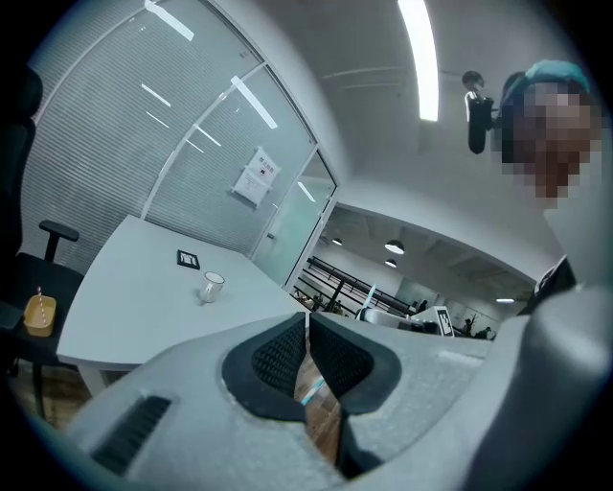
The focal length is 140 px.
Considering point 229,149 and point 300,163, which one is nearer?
point 229,149

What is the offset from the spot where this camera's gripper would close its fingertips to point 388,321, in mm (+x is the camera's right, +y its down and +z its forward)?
(106, 59, 64)

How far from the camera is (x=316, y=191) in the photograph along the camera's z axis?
2.162m

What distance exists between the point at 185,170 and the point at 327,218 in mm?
2143

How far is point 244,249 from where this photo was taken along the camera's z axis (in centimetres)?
148.5

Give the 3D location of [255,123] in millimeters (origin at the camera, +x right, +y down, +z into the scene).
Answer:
(-462, -1056, 1019)

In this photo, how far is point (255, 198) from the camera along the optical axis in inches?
52.77

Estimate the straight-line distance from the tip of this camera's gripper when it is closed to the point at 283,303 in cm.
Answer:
77.1

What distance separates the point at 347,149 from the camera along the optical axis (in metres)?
2.203

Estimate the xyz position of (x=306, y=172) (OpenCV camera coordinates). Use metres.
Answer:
(-0.009, -0.952, 1.831)

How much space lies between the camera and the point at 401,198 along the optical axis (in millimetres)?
2028

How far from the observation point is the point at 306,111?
1.330 metres

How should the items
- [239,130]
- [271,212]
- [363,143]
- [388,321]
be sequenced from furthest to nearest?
[363,143], [271,212], [239,130], [388,321]

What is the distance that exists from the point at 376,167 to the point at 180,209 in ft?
9.899

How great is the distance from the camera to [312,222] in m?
2.394

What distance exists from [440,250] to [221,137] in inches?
261.00

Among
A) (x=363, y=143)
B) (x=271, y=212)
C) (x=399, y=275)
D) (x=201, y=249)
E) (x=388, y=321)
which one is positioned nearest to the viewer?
(x=388, y=321)

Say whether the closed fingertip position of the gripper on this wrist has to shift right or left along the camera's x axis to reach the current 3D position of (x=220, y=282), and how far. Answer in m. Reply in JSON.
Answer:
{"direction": "left", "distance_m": 0.334}

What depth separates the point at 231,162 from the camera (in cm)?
103.6

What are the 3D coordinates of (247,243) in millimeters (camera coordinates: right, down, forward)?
(-645, 3, 1486)

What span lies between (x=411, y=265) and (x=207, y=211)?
666.0 cm

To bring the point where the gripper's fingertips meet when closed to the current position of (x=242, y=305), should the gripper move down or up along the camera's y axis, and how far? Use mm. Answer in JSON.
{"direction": "down", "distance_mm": 221}

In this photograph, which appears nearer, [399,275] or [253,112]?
[253,112]

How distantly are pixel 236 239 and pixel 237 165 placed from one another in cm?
69.5

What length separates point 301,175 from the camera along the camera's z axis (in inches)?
65.20

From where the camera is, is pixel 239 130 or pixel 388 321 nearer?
pixel 388 321

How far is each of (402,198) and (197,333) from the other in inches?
105.64
